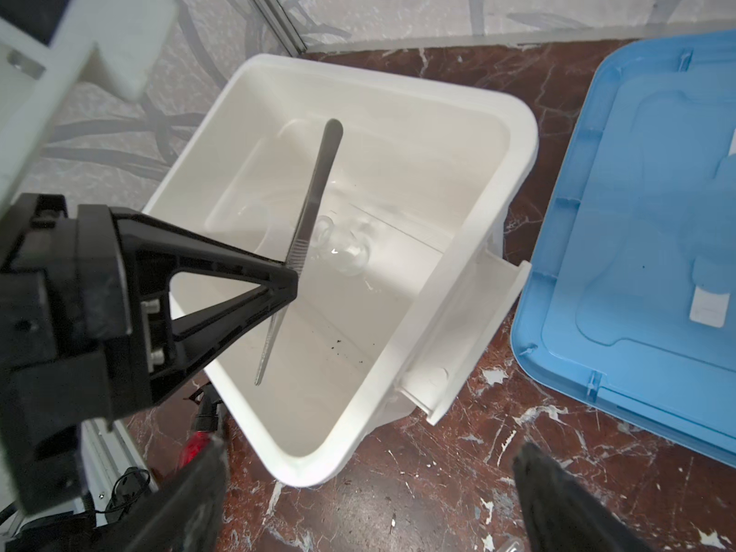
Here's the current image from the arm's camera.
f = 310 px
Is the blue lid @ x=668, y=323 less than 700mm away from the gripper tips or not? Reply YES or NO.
YES
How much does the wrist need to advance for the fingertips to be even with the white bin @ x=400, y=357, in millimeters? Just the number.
61
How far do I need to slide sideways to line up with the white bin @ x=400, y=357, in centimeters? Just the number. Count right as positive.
+1.9
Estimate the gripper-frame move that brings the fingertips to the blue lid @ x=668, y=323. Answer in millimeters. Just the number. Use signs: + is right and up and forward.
[+238, -51, +138]
